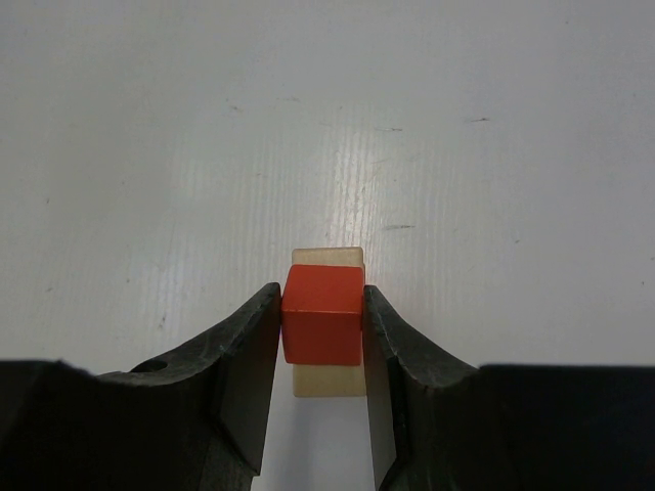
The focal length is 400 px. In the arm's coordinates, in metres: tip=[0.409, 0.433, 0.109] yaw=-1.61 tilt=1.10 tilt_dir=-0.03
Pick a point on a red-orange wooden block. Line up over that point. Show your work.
Red-orange wooden block: pixel (323, 296)
Where the gripper would land: (320, 294)
Error right in the image: about 0.001 m
Error up in the image: about -0.001 m
Image right, in the arm's axes = (cos(yaw), sin(yaw)) = (cos(-1.61), sin(-1.61)) = (-0.039, -0.999)
Image up, in the arm's axes = (-sin(yaw), cos(yaw)) = (0.999, -0.039)
Move = error right * image right + error up * image up = 0.001 * (-0.039, -0.999) + (-0.001) * (0.999, -0.039) = (-0.001, -0.001) m
Target = tip + move = (0.409, 0.433) + (-0.001, -0.001) = (0.408, 0.432) m
Distance to move = sqrt((-0.001)^2 + (-0.001)^2) = 0.001 m
Lined up before the move (within 0.02 m)? 0.001 < 0.02, so yes
